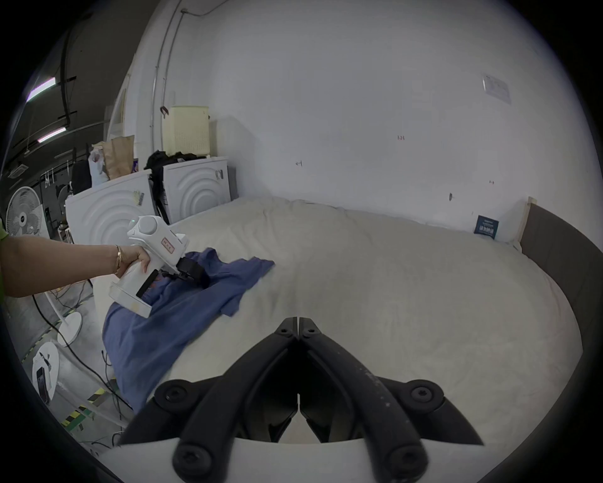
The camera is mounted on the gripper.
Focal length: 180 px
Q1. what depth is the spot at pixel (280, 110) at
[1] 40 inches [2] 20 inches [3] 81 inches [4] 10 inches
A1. [1]

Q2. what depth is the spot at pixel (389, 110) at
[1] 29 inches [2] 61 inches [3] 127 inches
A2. [1]

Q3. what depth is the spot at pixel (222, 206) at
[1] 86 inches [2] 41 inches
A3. [2]

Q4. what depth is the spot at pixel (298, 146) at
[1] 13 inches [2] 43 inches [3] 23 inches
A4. [2]

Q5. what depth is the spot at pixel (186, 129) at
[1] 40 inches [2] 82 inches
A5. [1]

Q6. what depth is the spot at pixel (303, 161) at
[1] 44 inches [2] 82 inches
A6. [1]

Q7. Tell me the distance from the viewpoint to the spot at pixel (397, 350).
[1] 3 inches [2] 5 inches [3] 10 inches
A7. [3]

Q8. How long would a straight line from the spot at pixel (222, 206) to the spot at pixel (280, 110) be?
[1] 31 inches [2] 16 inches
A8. [1]

